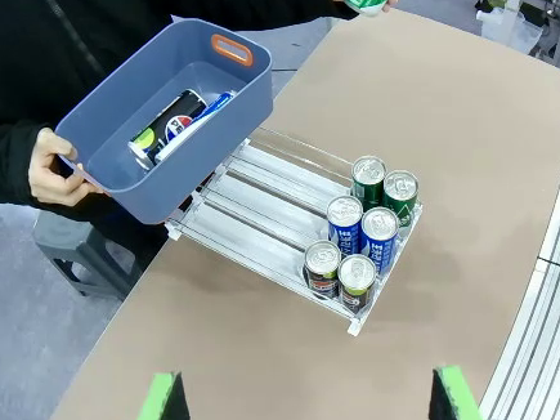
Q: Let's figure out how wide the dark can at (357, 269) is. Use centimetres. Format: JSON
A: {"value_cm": 4.3}
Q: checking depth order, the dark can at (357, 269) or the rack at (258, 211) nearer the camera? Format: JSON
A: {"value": "dark can"}
